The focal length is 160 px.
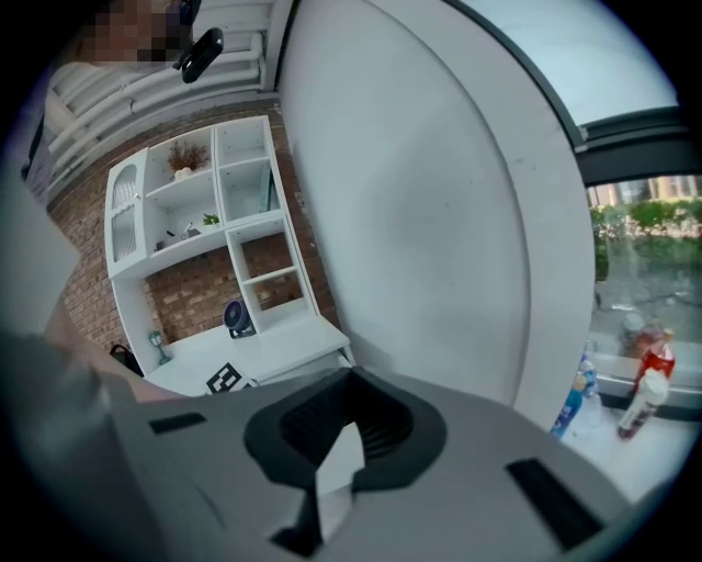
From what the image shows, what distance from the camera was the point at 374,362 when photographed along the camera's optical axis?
0.815 m

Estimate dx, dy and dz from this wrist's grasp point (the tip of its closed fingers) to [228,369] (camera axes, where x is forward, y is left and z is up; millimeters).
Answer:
(103, 187, -87)

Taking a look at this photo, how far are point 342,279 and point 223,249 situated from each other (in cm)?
75.4

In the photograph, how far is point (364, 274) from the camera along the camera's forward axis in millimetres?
627

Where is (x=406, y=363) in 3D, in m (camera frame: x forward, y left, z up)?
(0.546, -0.200, -0.298)

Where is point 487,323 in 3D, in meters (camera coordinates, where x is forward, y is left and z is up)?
(0.256, -0.258, -0.079)

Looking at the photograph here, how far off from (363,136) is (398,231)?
11.50 inches

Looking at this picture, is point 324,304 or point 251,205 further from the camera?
point 324,304

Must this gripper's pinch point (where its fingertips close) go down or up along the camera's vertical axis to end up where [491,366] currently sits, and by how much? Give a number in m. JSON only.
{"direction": "down", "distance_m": 0.122}

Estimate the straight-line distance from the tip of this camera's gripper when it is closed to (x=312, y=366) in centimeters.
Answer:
41.5

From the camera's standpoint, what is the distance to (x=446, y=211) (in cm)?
27.1

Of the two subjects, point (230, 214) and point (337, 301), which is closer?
point (230, 214)

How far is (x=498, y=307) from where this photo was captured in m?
0.232

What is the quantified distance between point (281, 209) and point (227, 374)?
70.7 centimetres

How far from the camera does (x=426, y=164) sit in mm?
268

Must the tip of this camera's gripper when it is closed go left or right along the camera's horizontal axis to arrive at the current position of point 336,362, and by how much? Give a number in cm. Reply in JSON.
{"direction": "left", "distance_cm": 3.7}

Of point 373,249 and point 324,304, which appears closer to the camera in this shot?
point 373,249

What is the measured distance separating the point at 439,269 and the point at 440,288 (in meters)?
0.043

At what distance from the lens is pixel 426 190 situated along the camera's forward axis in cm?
29.2

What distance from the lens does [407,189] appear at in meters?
0.331

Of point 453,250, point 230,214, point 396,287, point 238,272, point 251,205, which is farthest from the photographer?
point 251,205

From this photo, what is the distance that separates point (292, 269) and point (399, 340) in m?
0.544

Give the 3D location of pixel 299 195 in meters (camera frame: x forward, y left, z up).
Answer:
(1.057, 0.356, 0.598)

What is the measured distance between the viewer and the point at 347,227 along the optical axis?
0.633 meters

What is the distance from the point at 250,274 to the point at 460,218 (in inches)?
41.12

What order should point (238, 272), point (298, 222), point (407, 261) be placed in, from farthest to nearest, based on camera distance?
point (298, 222)
point (238, 272)
point (407, 261)

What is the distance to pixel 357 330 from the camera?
89.8 centimetres
